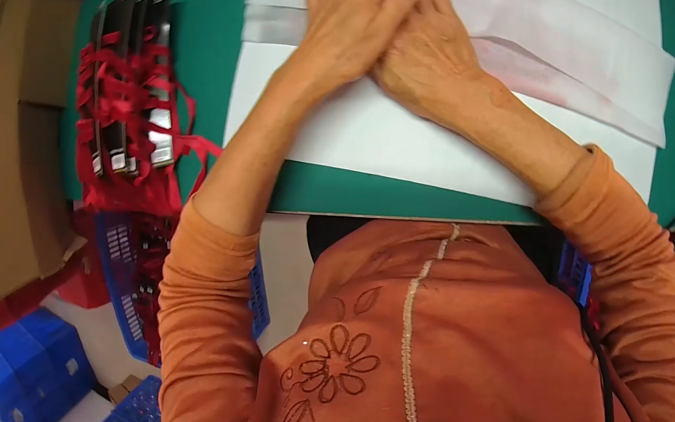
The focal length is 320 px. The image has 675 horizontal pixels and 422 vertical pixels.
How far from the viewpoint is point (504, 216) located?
0.873ft

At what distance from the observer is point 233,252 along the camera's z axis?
0.25 meters

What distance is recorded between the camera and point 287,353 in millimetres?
217

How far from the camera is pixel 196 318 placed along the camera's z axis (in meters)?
0.22

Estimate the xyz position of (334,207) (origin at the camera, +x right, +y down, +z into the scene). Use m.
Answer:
(-0.003, -0.003, 0.302)

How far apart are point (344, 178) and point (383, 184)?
0.119ft

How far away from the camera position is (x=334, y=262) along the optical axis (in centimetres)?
39.9

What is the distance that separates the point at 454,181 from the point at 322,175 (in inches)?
4.72

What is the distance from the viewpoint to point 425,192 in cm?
27.8

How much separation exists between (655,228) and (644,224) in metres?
0.02

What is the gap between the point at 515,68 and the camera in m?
0.23

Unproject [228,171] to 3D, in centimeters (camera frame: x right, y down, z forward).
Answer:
(-8.2, -2.9, 23.1)

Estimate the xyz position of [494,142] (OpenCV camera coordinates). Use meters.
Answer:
(0.114, -0.052, 0.214)

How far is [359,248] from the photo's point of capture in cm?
38.6

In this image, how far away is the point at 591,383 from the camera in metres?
0.12
